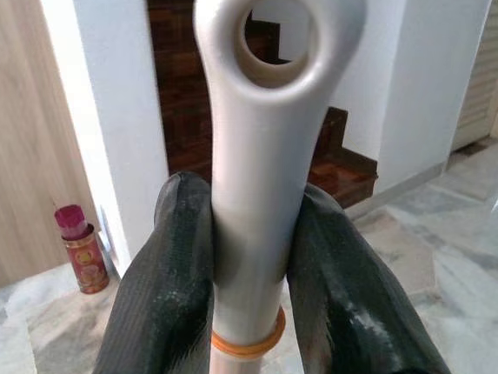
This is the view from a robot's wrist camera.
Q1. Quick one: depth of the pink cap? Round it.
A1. About 100 cm from the camera.

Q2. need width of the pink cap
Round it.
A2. Maybe 7 cm.

